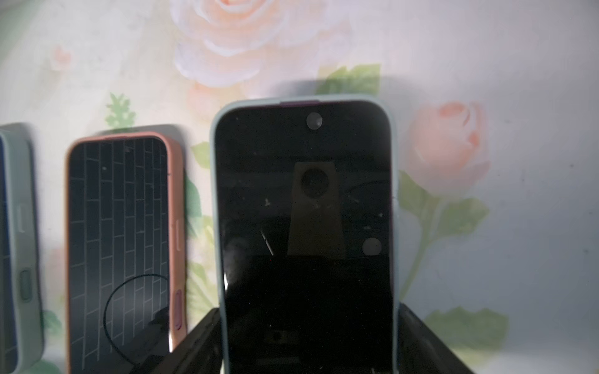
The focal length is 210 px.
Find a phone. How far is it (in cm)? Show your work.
Position in the image: (125, 223)
Endpoints: (67, 253), (184, 251)
Size in pixels = sqrt((184 - 67)**2 + (253 - 251)**2) = 117 px
Actual size ~ 7.1 cm
Depth = focal length * actual size / size in pixels = 210 * 7.1 / 117 = 12.7 cm
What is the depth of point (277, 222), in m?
0.078
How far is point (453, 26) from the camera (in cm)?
11.4
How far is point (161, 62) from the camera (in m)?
0.138
